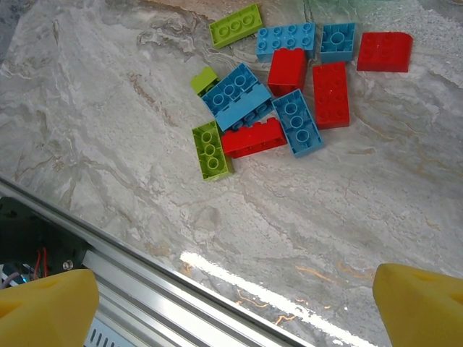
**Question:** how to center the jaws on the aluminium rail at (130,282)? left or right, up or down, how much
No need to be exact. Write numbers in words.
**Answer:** Left by thirteen centimetres, down by twenty-one centimetres.

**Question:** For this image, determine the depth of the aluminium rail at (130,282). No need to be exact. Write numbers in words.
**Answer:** Thirty-six centimetres.

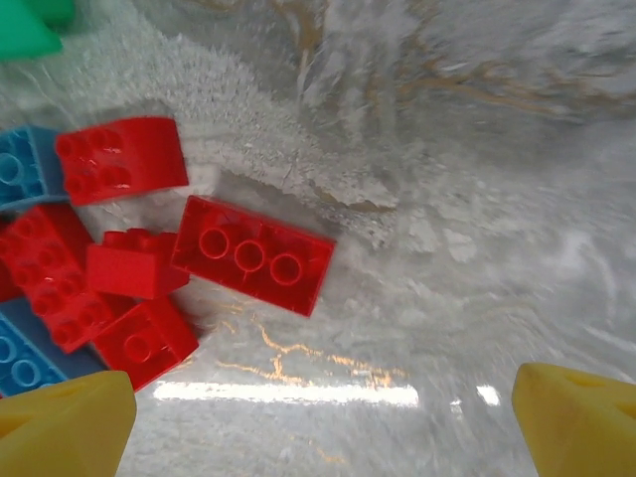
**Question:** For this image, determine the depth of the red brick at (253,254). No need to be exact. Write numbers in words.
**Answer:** Sixteen centimetres.

